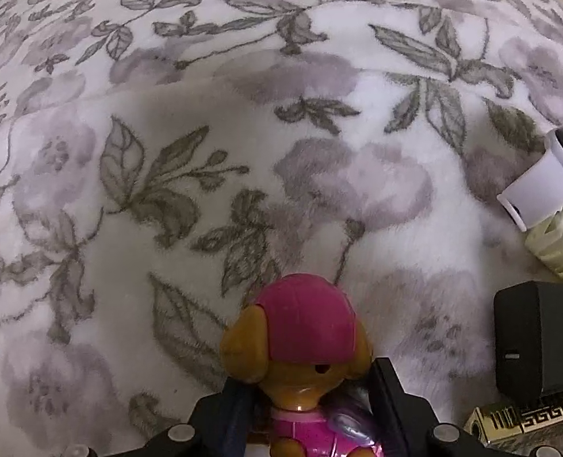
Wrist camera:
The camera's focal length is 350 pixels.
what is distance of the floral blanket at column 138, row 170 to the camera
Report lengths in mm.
157 mm
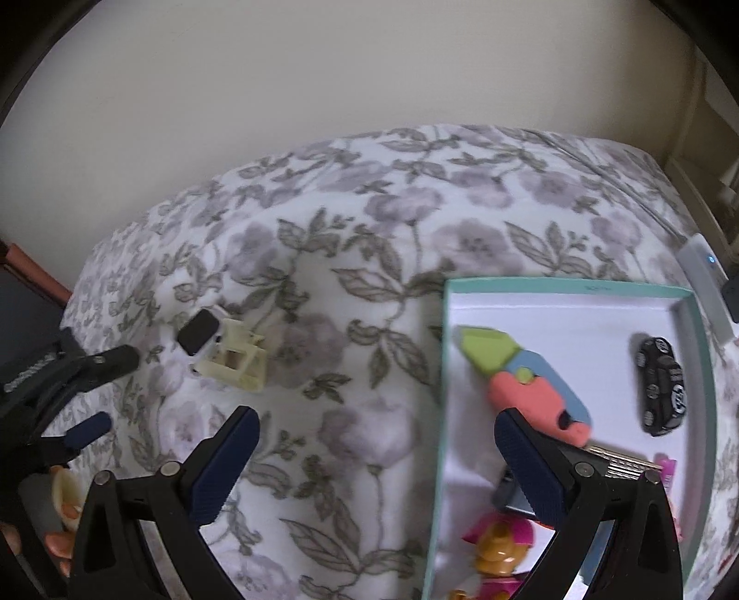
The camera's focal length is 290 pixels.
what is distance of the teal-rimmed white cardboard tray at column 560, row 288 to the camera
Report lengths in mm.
160 mm
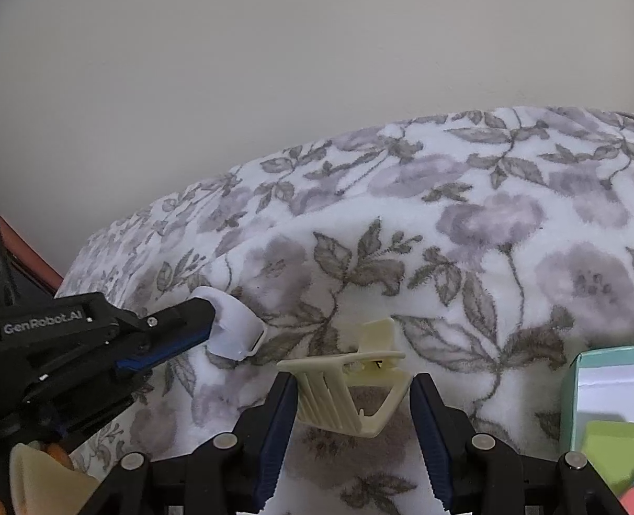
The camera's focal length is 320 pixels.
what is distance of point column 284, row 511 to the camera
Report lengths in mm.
128 mm
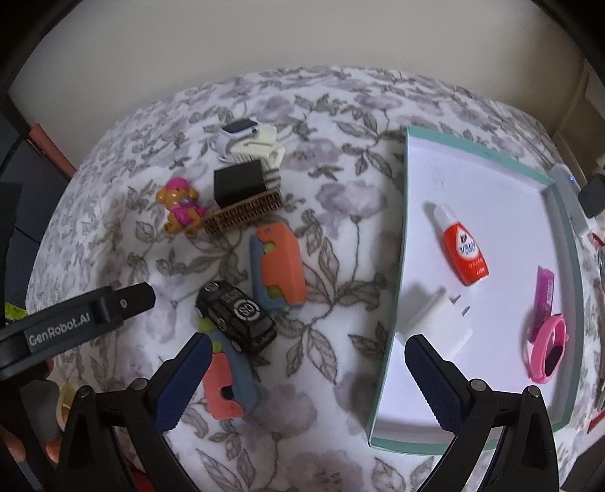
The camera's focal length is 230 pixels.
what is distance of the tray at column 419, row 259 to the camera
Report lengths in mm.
179 mm
